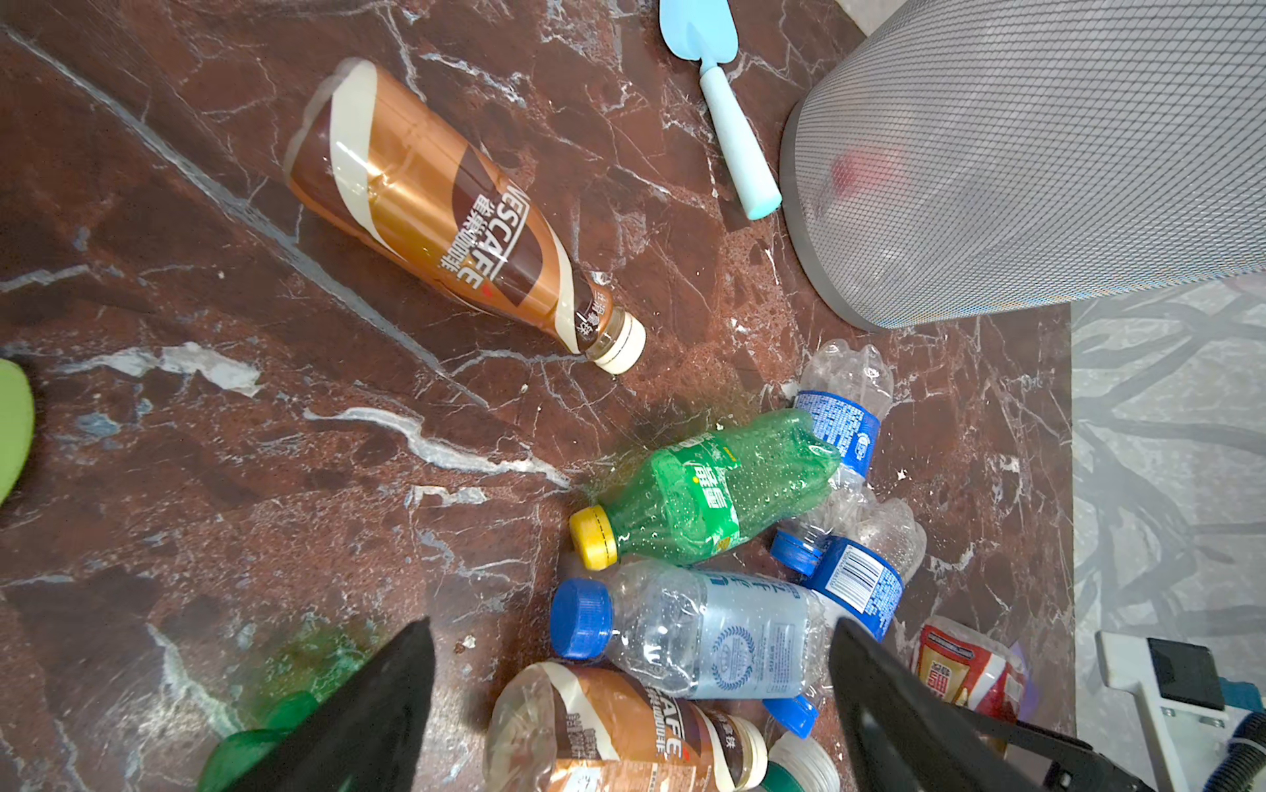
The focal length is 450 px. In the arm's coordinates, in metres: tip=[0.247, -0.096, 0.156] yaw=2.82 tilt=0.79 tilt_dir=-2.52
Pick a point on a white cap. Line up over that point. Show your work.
White cap: at (622, 356)
Going straight down, the gripper lands at: (474, 545)
Offset right in the picture ~ 0.067 m
Offset up in the picture ~ 0.091 m
Picture right, in the arm's axes = (cos(yaw), sin(yaw)) = (cos(2.82), sin(2.82)) = (-0.949, 0.316)
Picture up, in the arm's axes = (-sin(yaw), cos(yaw)) = (-0.316, -0.949)
Move = offset right * picture right + offset up * picture up = 0.067 * (-0.949, 0.316) + 0.091 * (-0.316, -0.949) = (-0.092, -0.065) m
Target = tip + move = (0.247, -0.096) + (-0.092, -0.065) = (0.155, -0.161) m
Length of the move = sqrt((-0.092)**2 + (-0.065)**2) = 0.113 m
Lined up to begin with (within 0.02 m)? 0.113 >= 0.02, so no
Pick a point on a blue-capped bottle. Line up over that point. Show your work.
Blue-capped bottle: at (705, 633)
Going straight down, the gripper lands at: (474, 545)
Offset right in the picture ~ 0.100 m
Offset up in the picture ~ -0.041 m
Picture right, in the arm's axes = (cos(yaw), sin(yaw)) = (cos(2.82), sin(2.82)) = (-0.949, 0.316)
Picture up, in the arm's axes = (-sin(yaw), cos(yaw)) = (-0.316, -0.949)
Move = offset right * picture right + offset up * picture up = 0.100 * (-0.949, 0.316) + (-0.041) * (-0.316, -0.949) = (-0.082, 0.071) m
Target = tip + move = (0.247, -0.096) + (-0.082, 0.071) = (0.165, -0.025) m
Length of the move = sqrt((-0.082)**2 + 0.071**2) = 0.108 m
Lined up to begin with (within 0.02 m)? 0.108 >= 0.02, so no
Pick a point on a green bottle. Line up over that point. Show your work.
Green bottle: at (714, 488)
Going straight down, the gripper lands at: (474, 545)
Offset right in the picture ~ 0.108 m
Offset up in the picture ~ 0.025 m
Picture right, in the arm's axes = (cos(yaw), sin(yaw)) = (cos(2.82), sin(2.82)) = (-0.949, 0.316)
Picture up, in the arm's axes = (-sin(yaw), cos(yaw)) = (-0.316, -0.949)
Move = offset right * picture right + offset up * picture up = 0.108 * (-0.949, 0.316) + 0.025 * (-0.316, -0.949) = (-0.110, 0.010) m
Target = tip + move = (0.247, -0.096) + (-0.110, 0.010) = (0.137, -0.086) m
Length of the move = sqrt((-0.110)**2 + 0.010**2) = 0.110 m
Lined up to begin with (within 0.02 m)? 0.110 >= 0.02, so no
